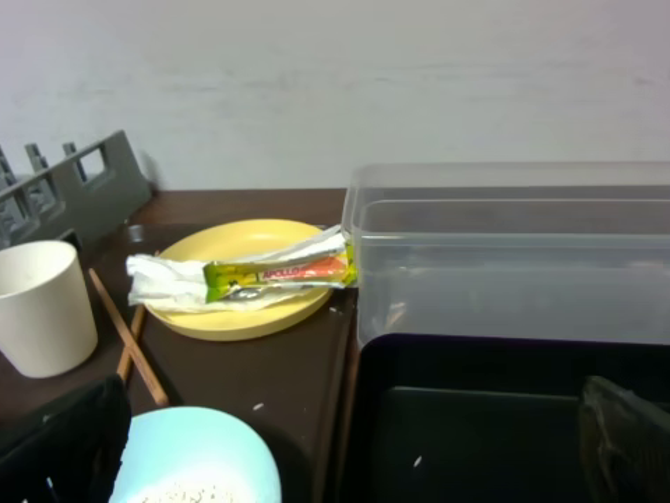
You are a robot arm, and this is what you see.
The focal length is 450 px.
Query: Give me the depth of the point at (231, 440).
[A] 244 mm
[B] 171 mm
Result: [A]
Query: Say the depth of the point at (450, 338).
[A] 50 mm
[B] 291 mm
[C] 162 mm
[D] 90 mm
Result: [B]
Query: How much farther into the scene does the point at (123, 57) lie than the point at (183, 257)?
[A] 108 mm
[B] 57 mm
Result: [A]
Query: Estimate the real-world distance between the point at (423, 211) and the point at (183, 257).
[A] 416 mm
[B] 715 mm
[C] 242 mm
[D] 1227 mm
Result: [C]
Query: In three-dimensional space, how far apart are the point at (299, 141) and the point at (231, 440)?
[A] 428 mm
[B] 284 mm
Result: [A]
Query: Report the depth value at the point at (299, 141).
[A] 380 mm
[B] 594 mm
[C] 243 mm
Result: [B]
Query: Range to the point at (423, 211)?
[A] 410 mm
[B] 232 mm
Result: [A]
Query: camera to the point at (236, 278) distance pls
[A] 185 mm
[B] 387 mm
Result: [B]
